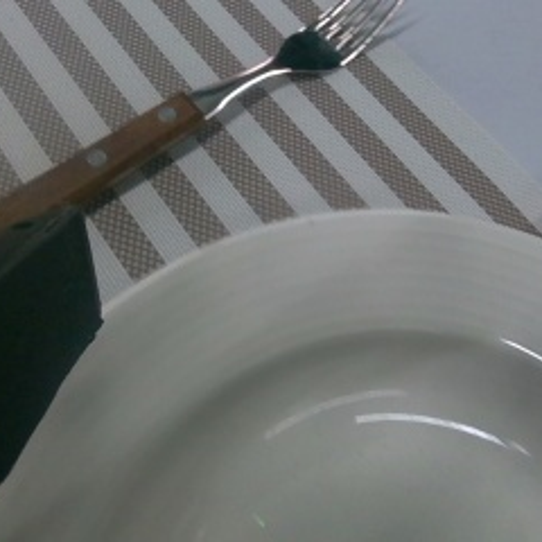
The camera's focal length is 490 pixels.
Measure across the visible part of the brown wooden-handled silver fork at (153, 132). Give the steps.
Actual size: about 1.4 cm
Edges: (143, 113), (164, 150)
Size in pixels = sqrt((164 - 143)^2 + (150 - 113)^2) = 43 px
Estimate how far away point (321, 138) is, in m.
0.180
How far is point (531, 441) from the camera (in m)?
0.133
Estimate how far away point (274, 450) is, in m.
0.126
